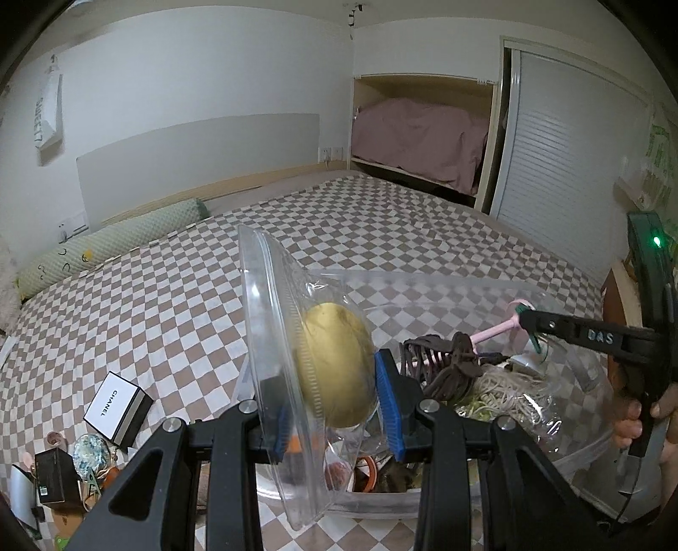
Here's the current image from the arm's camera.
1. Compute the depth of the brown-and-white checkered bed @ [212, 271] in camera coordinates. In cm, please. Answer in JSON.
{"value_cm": 64.9}
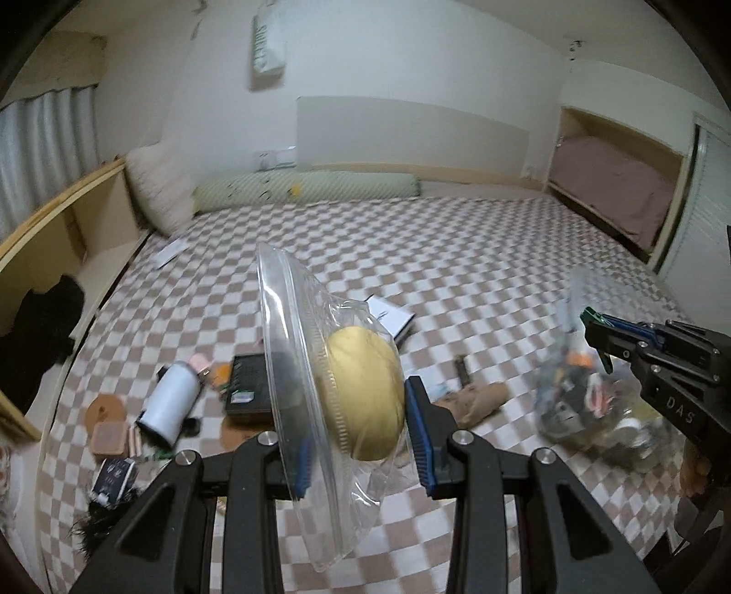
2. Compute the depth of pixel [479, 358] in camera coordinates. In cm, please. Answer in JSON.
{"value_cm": 48.3}
